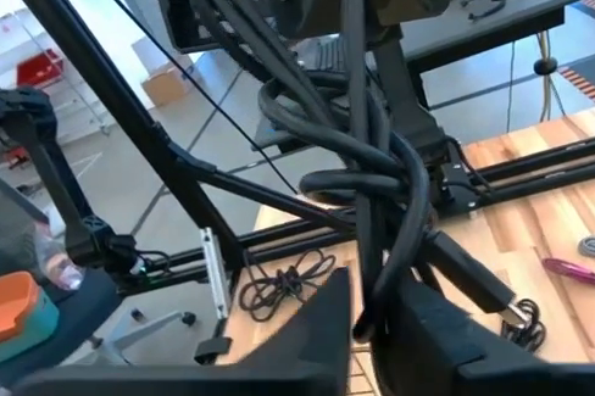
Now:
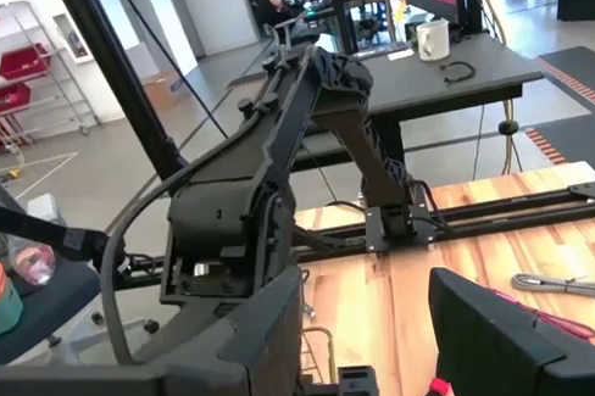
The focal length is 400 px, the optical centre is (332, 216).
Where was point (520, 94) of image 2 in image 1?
[560, 21]
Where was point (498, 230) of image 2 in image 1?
[552, 187]
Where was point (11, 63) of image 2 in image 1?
[27, 73]
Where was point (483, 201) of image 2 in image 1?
[530, 153]
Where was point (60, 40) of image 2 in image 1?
hidden
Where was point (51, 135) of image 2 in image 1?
[75, 139]
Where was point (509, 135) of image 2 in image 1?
[546, 76]
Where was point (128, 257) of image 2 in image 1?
[141, 258]
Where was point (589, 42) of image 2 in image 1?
out of view
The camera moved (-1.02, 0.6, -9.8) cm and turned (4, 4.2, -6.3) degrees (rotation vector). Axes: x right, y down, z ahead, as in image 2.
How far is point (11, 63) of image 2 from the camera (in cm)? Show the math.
In image 1: (27, 73)
Lens distortion: small
With the camera's turn undone = (27, 73) rotated by (-4, -4.2, 6.3) degrees = (4, 61)
Disparity in x = 4 - 11 = -7 px, too small to triangulate
Depth ≈ 482.9 cm
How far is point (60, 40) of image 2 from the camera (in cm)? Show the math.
In image 1: hidden, so can't triangulate
Depth ≈ 488.7 cm
